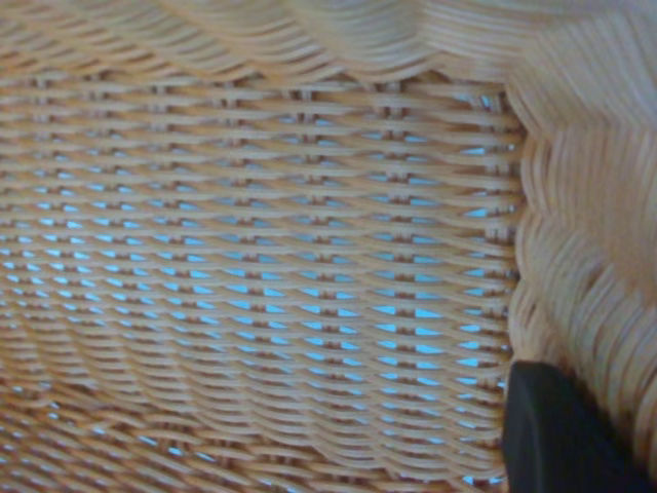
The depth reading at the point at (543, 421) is 10 centimeters.
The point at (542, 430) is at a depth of 10 centimeters.
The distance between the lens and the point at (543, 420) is 10 centimeters.
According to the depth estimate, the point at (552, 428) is 10 centimeters from the camera.
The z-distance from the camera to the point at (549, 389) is 11 centimeters.
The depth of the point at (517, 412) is 11 centimeters.
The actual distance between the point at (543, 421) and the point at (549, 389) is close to 1 centimeter.
